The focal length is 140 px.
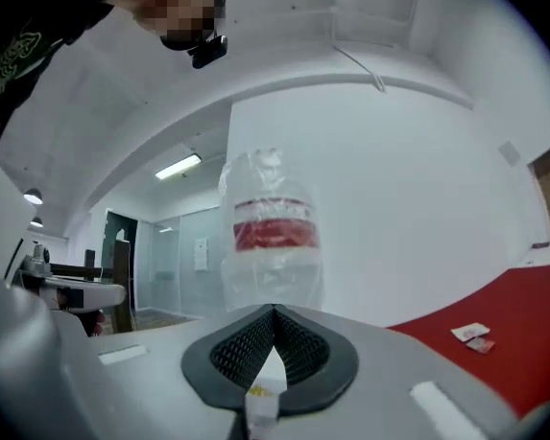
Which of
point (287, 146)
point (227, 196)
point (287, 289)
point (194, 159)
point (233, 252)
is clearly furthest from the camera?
point (194, 159)

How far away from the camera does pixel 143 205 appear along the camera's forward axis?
9.571ft

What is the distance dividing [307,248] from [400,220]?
0.460 m

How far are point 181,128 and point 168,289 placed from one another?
10.615 ft

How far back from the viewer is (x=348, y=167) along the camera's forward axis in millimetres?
550

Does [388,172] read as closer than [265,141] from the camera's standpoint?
Yes

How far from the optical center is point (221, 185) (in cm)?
36.1

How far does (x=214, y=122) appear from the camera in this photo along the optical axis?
975 mm

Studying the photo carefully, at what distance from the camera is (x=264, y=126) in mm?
706

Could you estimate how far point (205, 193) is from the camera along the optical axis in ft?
9.748

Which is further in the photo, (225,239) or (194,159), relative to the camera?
(194,159)

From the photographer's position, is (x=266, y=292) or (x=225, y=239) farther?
(x=225, y=239)

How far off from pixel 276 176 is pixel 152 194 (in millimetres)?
4328

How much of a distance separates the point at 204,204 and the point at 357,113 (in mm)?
2984

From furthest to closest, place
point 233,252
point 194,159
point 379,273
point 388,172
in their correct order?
1. point 194,159
2. point 388,172
3. point 379,273
4. point 233,252

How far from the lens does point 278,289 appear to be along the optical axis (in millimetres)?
223

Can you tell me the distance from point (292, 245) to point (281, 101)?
906mm

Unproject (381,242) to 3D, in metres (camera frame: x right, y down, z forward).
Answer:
(0.385, 0.075, 0.452)

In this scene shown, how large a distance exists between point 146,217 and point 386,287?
4.488 metres

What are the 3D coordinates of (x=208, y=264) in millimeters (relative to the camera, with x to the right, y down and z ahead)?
(-1269, 834, 2551)

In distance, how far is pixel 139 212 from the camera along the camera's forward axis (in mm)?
2818

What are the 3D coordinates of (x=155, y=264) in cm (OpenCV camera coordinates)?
(-294.6, 104.3, 285.4)

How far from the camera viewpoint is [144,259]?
2.813 meters
